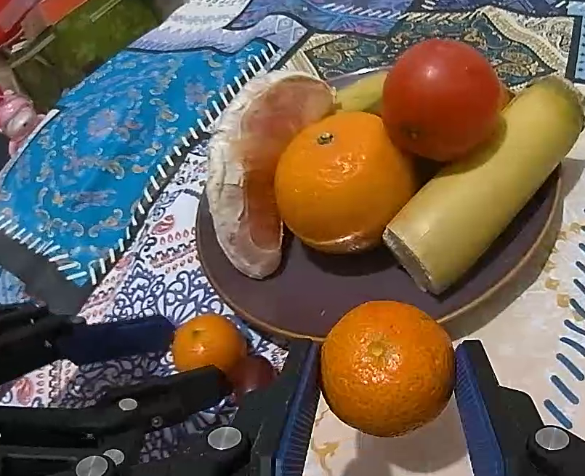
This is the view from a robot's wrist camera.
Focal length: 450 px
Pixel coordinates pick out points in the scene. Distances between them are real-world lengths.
The Euclidean distance from point (x=396, y=273) to point (x=422, y=111) measures 77 millimeters.
The Euclidean distance from point (x=410, y=149) to point (x=413, y=458) measures 121 millimeters.
The Euclidean distance from point (x=54, y=253) to point (x=322, y=236) measures 210 millimeters.
Point (x=410, y=149) has a depth from the camera of 176 millimeters.
Point (x=322, y=236) is farther from the camera than point (x=413, y=458) by 45 millimeters.
Relative to the camera, point (x=422, y=111) sits at a depth of 157 millimeters.
